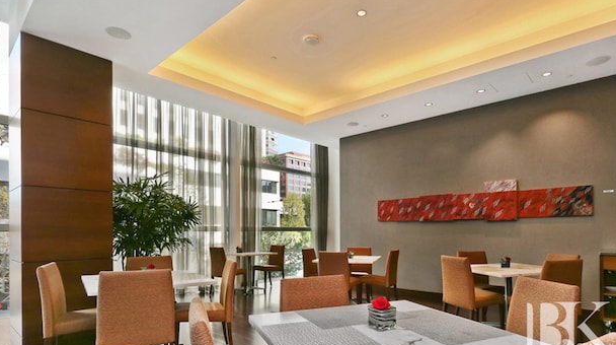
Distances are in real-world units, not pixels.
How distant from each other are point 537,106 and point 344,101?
123 inches

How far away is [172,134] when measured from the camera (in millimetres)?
7685

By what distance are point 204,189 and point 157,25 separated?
4505 millimetres

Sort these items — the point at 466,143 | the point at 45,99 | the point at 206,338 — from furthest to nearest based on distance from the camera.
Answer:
1. the point at 466,143
2. the point at 45,99
3. the point at 206,338

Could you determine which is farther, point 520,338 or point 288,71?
point 288,71

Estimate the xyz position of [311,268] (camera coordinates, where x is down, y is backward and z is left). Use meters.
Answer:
(1.66, -6.57, -0.06)

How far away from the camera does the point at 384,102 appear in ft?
21.0

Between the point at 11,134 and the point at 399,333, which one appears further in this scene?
the point at 11,134

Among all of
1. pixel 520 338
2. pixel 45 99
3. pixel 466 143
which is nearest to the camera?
pixel 520 338

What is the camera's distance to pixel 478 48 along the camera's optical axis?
17.8 ft

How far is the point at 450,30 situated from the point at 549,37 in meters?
1.18

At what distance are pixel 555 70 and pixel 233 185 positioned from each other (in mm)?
6294

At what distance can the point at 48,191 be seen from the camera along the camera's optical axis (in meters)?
4.15

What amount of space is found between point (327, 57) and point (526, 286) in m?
4.34

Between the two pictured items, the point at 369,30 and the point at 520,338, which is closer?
the point at 520,338

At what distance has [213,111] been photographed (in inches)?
266

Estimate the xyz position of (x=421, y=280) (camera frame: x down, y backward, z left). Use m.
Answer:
(2.01, -7.11, -2.12)

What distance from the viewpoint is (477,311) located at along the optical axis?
4410mm

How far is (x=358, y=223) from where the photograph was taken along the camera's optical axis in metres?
8.39

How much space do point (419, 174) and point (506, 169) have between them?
1.55m

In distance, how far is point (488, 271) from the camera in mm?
4385

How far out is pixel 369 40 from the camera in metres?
5.17

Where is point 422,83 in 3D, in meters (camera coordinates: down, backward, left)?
(-1.35, -5.85, -1.75)
